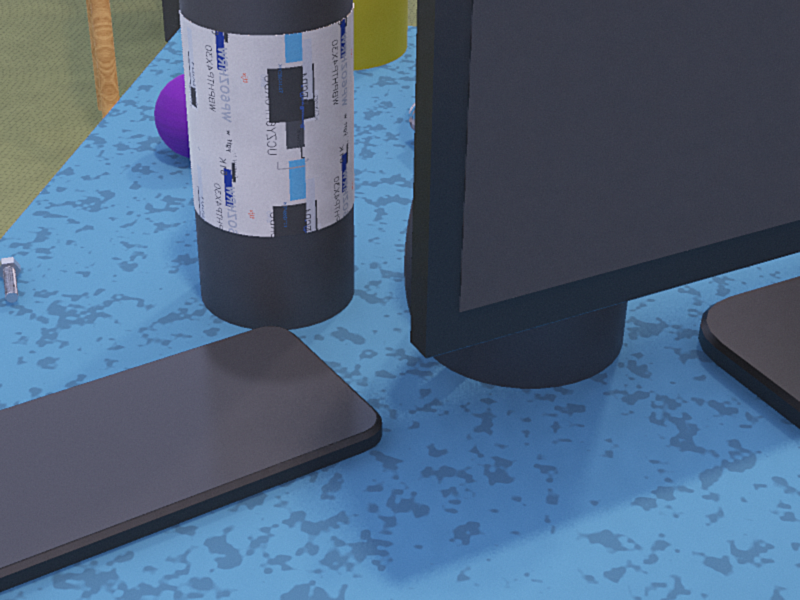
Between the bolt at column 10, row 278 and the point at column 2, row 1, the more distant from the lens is the point at column 2, row 1.
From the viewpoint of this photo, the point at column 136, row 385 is 455 mm away.
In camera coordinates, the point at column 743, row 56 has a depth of 330 mm.
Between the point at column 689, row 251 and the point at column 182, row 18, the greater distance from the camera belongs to the point at column 182, row 18.
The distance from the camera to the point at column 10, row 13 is 2871 mm.
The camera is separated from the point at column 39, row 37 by 2750 mm.
